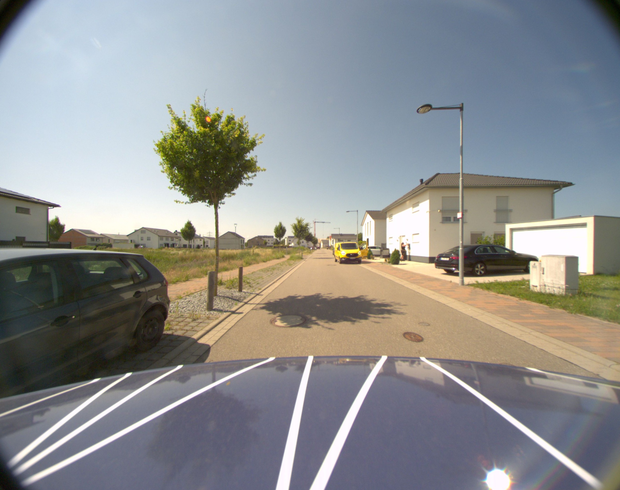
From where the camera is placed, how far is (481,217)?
1626 centimetres

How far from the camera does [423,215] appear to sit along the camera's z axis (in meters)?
17.4

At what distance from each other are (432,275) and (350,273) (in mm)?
4396

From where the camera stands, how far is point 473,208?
53.3 ft

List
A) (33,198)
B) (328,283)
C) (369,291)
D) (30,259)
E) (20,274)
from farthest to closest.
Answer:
(33,198) > (30,259) > (328,283) > (369,291) > (20,274)

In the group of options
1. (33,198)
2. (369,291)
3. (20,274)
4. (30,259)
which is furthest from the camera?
(33,198)

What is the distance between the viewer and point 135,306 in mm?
2944

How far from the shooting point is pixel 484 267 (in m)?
9.57

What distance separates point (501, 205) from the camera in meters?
16.3

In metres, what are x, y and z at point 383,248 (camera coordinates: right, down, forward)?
(9.65, 0.14, 29.10)

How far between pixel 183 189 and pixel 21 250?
24924 millimetres

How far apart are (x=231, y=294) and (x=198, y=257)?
2375 centimetres

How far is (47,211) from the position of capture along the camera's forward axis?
81.1ft

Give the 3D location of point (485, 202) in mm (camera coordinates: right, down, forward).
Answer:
(12977, -3351, 16225)

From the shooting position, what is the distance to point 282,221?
39667 millimetres

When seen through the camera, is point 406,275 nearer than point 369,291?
No

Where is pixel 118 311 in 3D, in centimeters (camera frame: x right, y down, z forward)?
(-237, 78, 267)

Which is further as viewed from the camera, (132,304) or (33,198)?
(33,198)

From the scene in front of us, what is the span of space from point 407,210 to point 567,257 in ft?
38.3

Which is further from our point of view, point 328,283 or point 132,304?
point 328,283

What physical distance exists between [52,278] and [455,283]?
1107 cm

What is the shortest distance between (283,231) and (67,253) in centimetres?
2661

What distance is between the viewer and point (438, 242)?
646 inches
